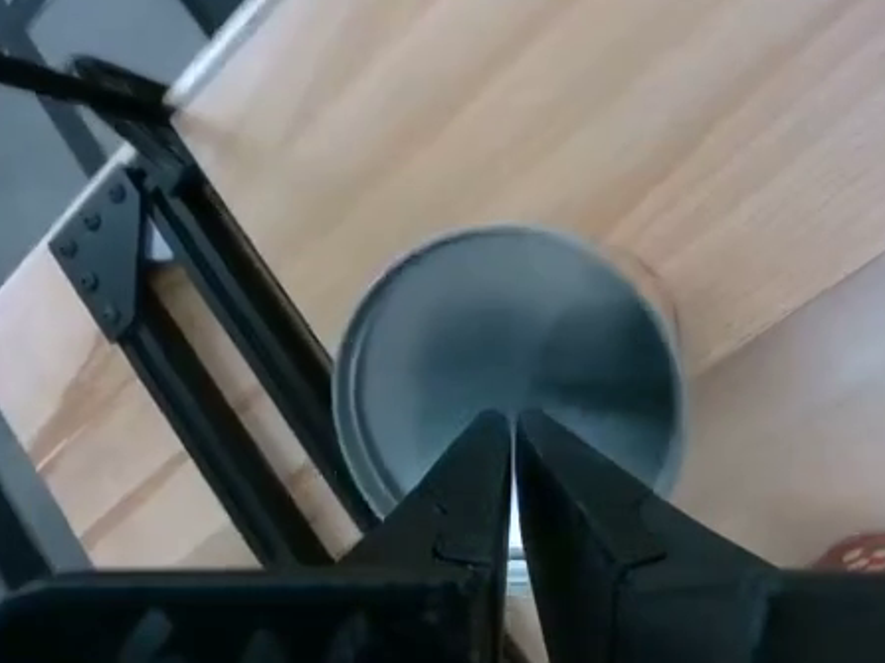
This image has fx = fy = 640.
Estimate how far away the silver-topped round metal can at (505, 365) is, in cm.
13.1
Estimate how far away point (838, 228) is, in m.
0.187
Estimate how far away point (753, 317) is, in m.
0.196
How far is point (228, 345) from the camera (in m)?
0.307
